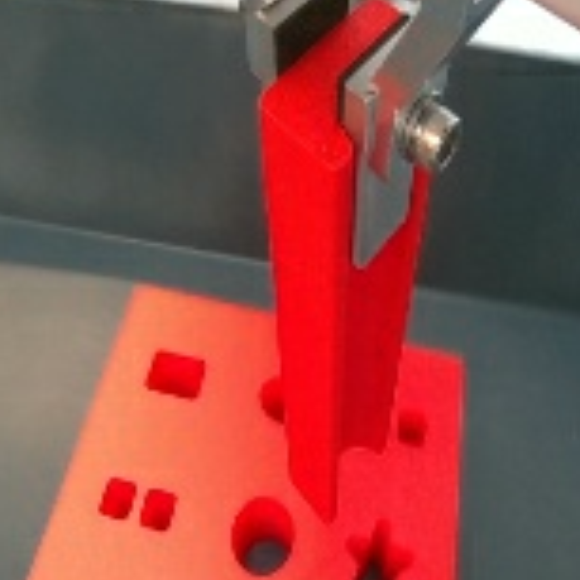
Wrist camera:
Operator: Which is nearest the camera out of point column 547, row 172 and point column 418, row 543?
Robot: point column 418, row 543
Operator: Estimate the camera's range to point column 471, row 521. I need it in cm. A rough figure will do.
Robot: approx. 38 cm
Operator: Please report the distance between the lens and point column 430, row 354. I need it in cm. A rough figure will do.
Robot: approx. 39 cm
Operator: Report the depth value at point column 574, row 547. I need it in cm. A rough figure will do.
Robot: approx. 37 cm
Operator: Estimate the camera's range to point column 187, row 324. I need it in cm. A rough figure will do.
Robot: approx. 40 cm
Operator: Can you tell how far point column 479, row 161 is from the camera? I need it in cm. A rough figure will do.
Robot: approx. 42 cm
